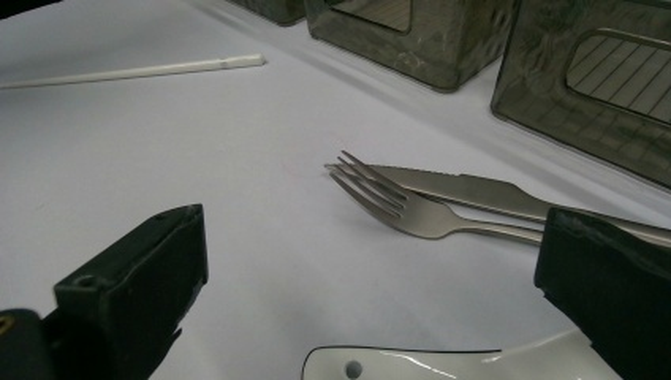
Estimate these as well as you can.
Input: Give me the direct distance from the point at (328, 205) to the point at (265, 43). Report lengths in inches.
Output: roughly 7.7 in
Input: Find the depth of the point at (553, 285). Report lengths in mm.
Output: The camera is 79 mm from the point at (553, 285).
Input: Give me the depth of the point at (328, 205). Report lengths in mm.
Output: It's roughly 176 mm from the lens.
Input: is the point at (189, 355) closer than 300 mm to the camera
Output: yes
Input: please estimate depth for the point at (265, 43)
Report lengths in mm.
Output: Close to 302 mm.
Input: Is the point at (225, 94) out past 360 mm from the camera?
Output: no
